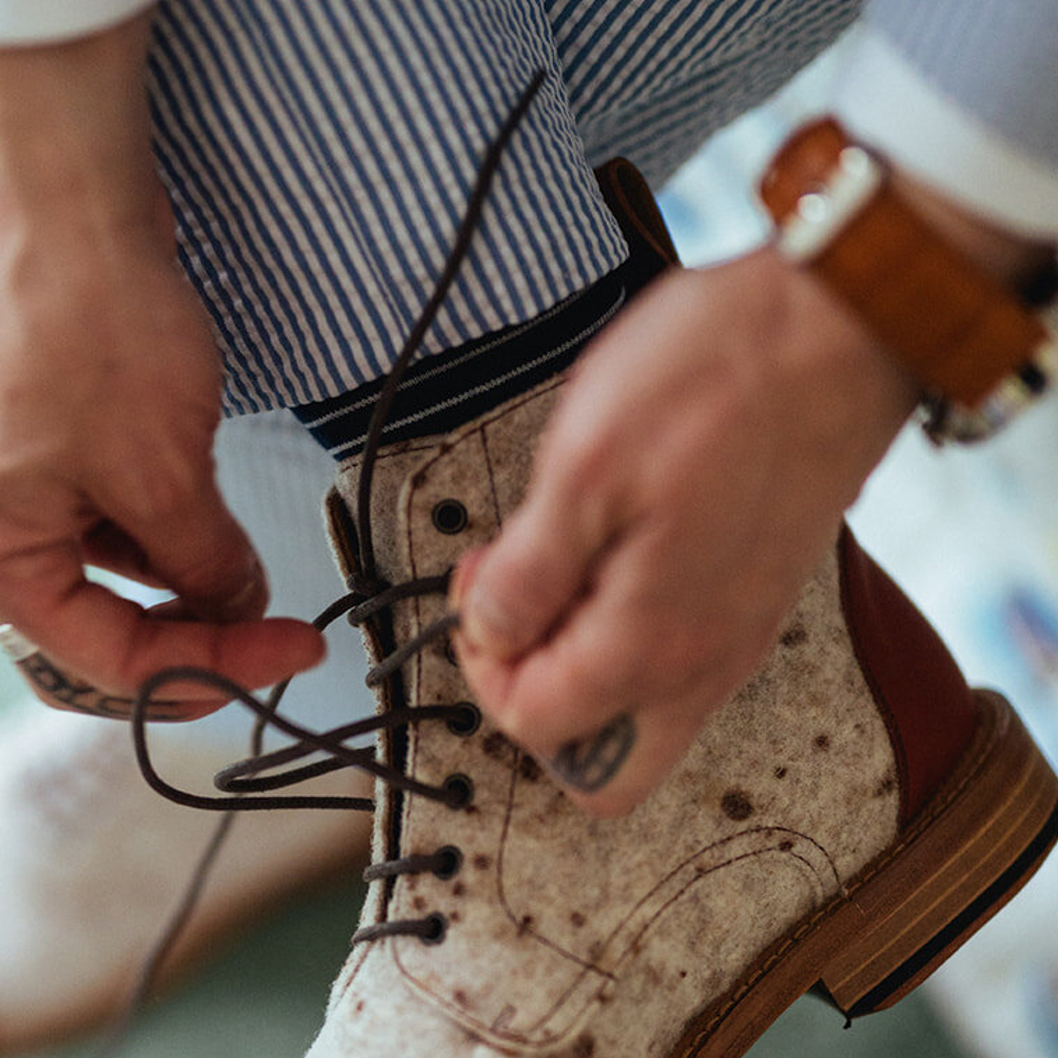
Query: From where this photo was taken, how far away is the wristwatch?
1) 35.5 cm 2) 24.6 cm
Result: 1
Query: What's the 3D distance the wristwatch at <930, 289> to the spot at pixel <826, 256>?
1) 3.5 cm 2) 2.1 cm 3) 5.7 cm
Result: 2
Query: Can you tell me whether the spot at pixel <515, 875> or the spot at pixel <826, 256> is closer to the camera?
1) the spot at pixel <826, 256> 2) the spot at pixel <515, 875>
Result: 1
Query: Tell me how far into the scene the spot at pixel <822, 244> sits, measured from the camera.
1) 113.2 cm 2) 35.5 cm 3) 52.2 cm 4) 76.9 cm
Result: 2
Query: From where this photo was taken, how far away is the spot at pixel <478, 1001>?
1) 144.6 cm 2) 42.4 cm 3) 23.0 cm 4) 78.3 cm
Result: 2
